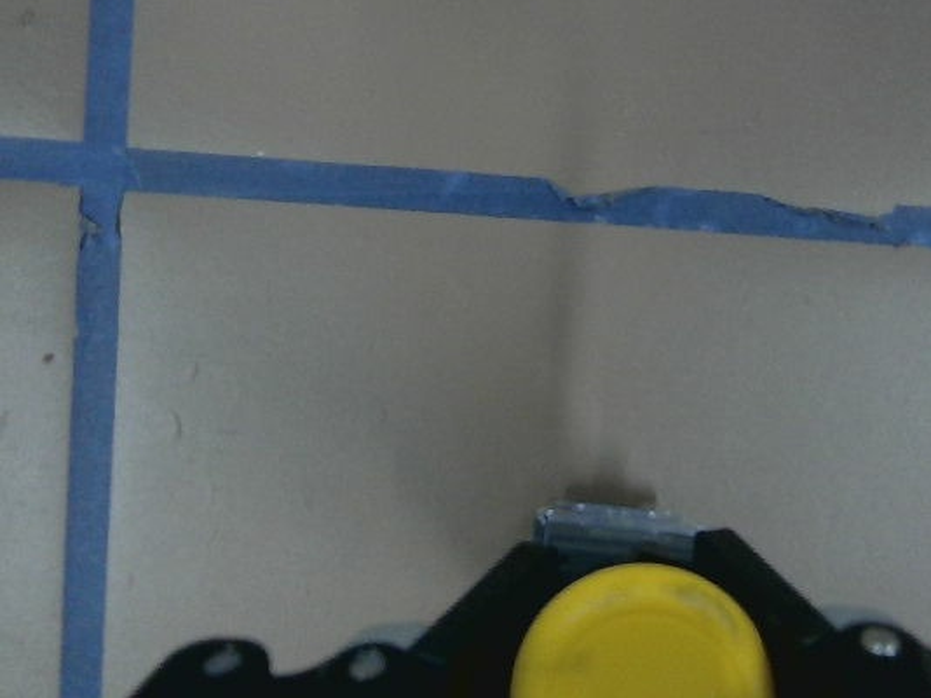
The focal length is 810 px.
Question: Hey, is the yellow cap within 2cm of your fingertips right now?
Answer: no

